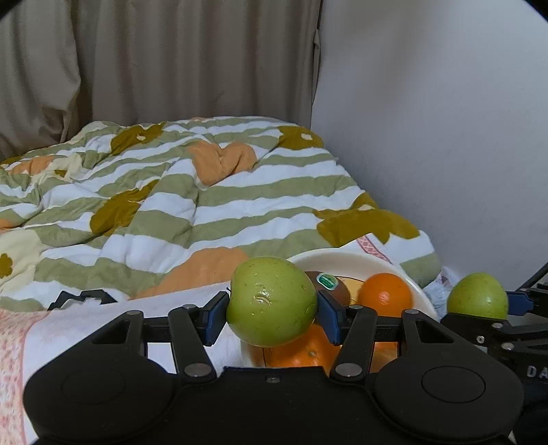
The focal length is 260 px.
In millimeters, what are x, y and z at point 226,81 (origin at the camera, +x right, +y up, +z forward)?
(-228, 759, 1062)

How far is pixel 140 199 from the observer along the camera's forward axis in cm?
58.6

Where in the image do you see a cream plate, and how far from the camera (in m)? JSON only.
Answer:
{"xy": [343, 257], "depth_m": 0.273}

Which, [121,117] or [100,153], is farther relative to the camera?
[121,117]

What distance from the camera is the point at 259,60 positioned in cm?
103.7

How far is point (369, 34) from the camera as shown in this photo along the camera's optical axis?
661mm

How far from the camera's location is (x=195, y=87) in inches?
39.96

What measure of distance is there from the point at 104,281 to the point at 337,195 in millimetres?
612

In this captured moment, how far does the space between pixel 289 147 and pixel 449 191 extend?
1.840ft

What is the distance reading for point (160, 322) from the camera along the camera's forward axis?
96 mm

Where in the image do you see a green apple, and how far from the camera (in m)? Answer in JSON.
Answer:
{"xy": [271, 294], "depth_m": 0.127}

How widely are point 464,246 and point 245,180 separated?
2.183 ft

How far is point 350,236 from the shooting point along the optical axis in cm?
48.7

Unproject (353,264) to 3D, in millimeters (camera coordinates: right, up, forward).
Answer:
(89, -29, 275)

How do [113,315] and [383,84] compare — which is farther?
[383,84]

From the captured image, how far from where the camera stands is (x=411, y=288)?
0.819ft

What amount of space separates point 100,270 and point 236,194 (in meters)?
0.40

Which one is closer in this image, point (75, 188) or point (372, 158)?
point (75, 188)

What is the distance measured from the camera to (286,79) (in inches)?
44.46
